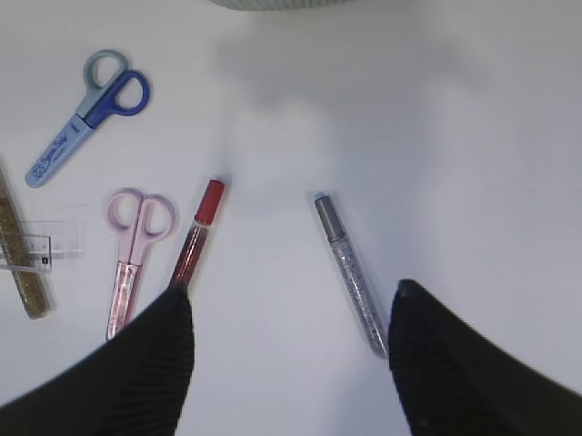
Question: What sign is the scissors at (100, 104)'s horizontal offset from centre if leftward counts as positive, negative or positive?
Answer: positive

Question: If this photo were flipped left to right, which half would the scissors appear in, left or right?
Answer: right

